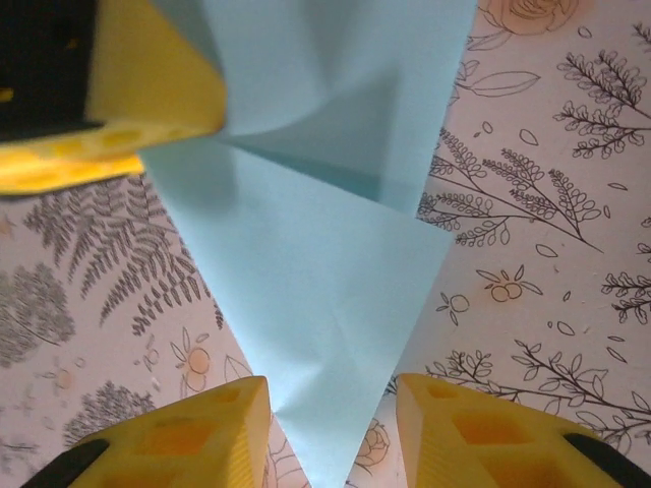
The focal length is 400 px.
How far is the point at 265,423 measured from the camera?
3.65 inches

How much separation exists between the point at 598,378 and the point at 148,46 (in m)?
0.147

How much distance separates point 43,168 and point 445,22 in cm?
13.2

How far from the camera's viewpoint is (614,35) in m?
0.122

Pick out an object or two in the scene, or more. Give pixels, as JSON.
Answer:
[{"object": "paper", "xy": [326, 295]}]

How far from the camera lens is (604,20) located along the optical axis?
123 millimetres

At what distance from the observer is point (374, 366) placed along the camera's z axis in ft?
0.417

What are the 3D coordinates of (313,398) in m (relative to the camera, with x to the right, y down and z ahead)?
(-0.005, 0.051, 0.130)

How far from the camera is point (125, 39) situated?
3.36 inches

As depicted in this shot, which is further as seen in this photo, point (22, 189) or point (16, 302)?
point (16, 302)

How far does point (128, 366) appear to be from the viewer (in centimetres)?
17.6

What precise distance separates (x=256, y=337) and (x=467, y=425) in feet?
0.243

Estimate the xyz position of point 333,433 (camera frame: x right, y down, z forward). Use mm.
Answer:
(2, 64, 133)

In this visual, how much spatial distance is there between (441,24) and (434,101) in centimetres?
2.7

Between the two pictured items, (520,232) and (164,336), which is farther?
(164,336)

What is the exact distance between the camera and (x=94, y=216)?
0.640ft

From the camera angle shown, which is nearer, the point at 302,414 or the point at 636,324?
the point at 636,324

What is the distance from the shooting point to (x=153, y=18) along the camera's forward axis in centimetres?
9.1
